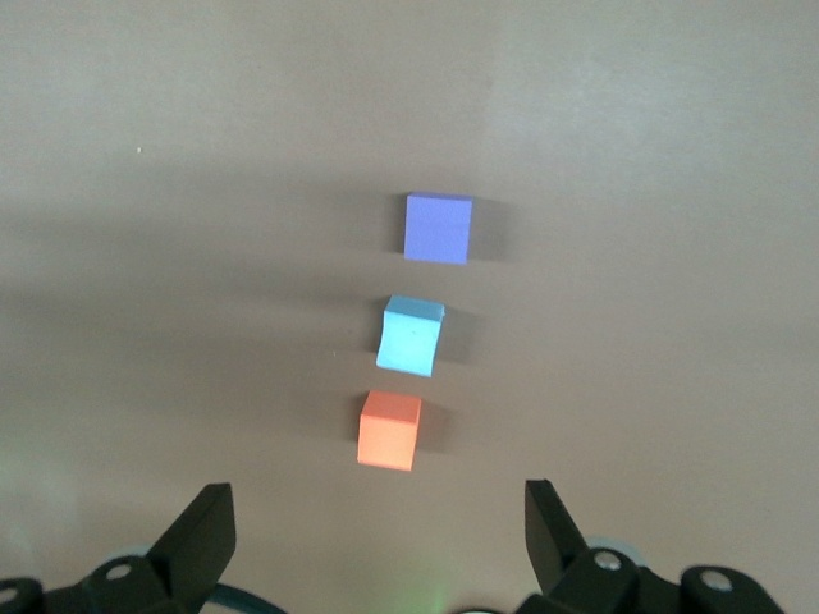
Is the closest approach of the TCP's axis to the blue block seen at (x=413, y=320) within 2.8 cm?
Yep
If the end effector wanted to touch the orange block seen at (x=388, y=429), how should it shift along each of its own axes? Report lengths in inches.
0.5 in to the left, 4.5 in down, 14.5 in forward
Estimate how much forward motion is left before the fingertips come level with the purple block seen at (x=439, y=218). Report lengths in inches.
~12.1 in
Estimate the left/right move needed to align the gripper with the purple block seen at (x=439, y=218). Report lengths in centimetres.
3.8 cm to the right
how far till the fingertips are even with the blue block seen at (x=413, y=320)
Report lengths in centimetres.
~34.0 cm
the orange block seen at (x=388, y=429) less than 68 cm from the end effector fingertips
Yep
